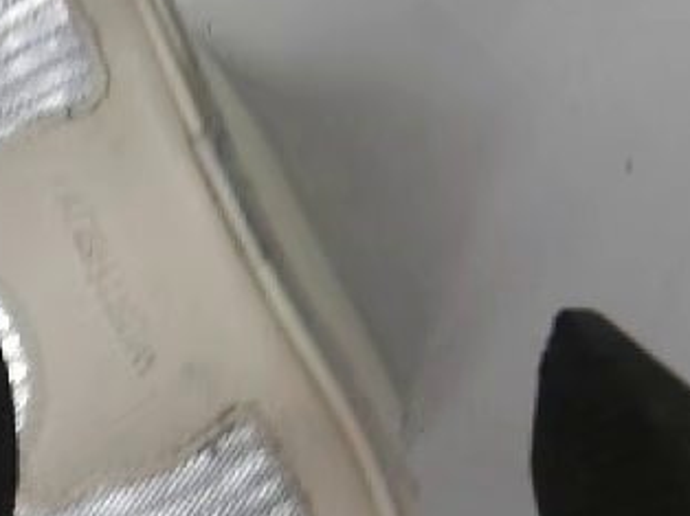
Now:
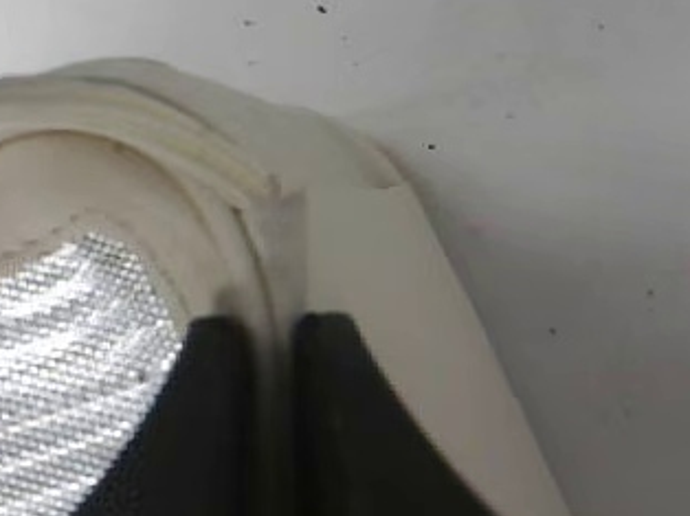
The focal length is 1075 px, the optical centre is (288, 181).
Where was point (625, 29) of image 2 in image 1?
out of view
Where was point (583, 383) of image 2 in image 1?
[347, 177]
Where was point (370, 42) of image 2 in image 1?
out of view
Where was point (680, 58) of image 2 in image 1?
out of view
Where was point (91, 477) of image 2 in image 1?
[21, 72]
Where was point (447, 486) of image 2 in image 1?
on the gripper
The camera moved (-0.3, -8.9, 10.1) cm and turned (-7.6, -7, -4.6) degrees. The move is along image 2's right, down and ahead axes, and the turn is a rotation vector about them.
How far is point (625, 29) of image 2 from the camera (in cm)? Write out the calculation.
In image 1: out of view, so can't triangulate
Depth by eye ≈ 23.7 cm
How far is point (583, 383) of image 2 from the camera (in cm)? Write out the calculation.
In image 1: (347, 177)
Lens distortion: small
Corrected for the turn = (347, 177) rotated by (7.6, 7, 4.6) degrees = (487, 43)
Parallax in y = 43 - 383 = -340 px
Pixels from centre = 43 - 181 = -138 px
Depth = (focal length · move down - pixels from centre · move ahead) / parallax = (1075 · (-8.9) - (-138) · 10.1) / (-340) = (-9567.5 - (-1393.8)) / (-340) = -8173.7 / (-340) = 24.0 cm
